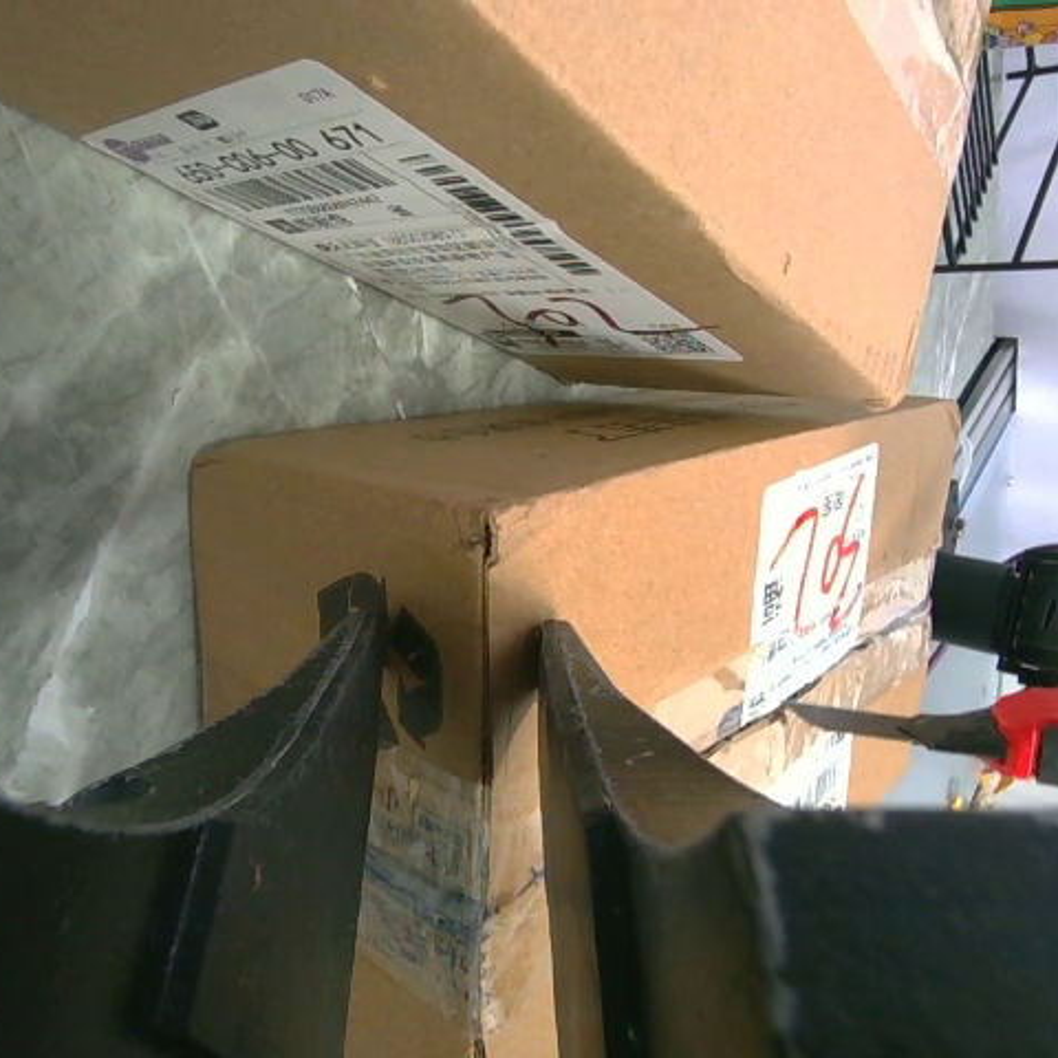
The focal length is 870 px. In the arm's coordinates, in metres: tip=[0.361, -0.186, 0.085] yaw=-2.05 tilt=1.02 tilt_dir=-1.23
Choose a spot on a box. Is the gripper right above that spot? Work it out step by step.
Box: at (644, 192)
Where the gripper would land: (458, 637)
Error right in the image: about 0.015 m
Error up in the image: about 0.072 m
Image right, in the arm's axes = (cos(yaw), sin(yaw)) = (cos(-2.05), sin(-2.05)) = (-0.461, -0.887)
Image up, in the arm's axes = (-sin(yaw), cos(yaw)) = (0.887, -0.461)
Move = error right * image right + error up * image up = 0.015 * (-0.461, -0.887) + 0.072 * (0.887, -0.461) = (0.057, -0.046) m
Goal = tip + move = (0.361, -0.186) + (0.057, -0.046) = (0.418, -0.232) m
Length of the move = sqrt(0.057^2 + (-0.046)^2) = 0.073 m
Lined up (within 0.02 m)? 0.073 >= 0.02, so no
